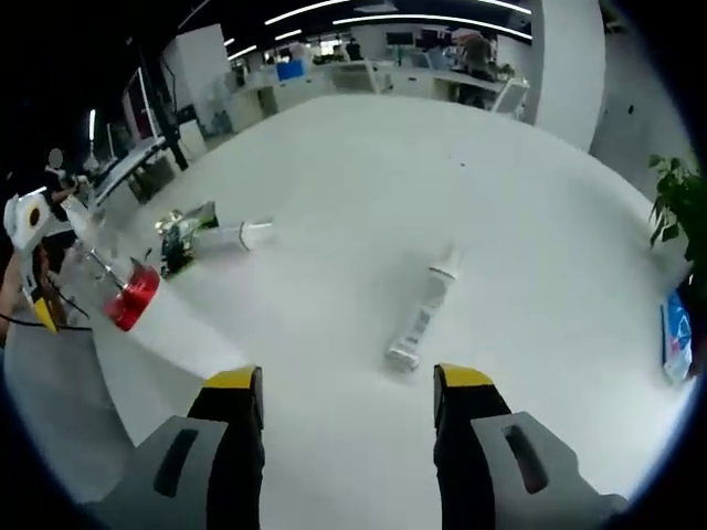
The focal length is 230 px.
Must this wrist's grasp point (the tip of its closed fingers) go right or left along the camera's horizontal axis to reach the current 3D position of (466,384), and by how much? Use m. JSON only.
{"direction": "right", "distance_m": 0.038}

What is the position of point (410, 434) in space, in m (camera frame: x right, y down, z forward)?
(0.044, 0.122, 0.134)

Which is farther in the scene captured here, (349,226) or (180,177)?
(180,177)

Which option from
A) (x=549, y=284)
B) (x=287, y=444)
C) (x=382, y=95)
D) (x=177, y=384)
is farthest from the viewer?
(x=382, y=95)

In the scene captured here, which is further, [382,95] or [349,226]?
[382,95]

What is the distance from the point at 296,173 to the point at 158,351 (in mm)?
344

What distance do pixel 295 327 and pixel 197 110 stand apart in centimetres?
454.2

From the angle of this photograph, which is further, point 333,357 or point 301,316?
point 301,316

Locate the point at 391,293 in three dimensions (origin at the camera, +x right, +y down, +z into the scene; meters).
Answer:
(0.038, 0.025, 0.212)

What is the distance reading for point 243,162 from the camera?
0.458 meters

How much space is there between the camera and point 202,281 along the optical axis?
248 mm

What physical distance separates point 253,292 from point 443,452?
0.221 m

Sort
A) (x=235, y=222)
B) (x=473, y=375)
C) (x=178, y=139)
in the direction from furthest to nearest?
1. (x=178, y=139)
2. (x=235, y=222)
3. (x=473, y=375)

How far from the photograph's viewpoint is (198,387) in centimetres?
16.6

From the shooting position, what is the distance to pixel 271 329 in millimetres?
201

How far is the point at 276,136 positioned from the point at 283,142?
8.2 cm

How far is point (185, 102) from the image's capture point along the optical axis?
8.243 feet

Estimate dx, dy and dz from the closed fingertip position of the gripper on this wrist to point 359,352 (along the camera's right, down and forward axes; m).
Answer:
(-0.004, 0.015, 0.053)

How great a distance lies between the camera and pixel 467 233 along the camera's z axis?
24.8cm

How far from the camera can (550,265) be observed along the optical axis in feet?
0.667

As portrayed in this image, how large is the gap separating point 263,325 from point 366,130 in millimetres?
481

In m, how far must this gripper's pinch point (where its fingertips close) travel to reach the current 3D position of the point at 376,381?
0.050

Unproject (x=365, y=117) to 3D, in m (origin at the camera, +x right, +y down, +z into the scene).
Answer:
(0.042, -0.417, 0.562)

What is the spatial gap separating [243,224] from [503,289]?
295 mm

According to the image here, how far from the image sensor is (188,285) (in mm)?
247

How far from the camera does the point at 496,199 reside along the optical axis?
0.931 ft

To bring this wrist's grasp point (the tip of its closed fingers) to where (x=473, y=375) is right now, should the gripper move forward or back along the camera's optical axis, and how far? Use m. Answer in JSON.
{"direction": "back", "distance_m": 0.041}
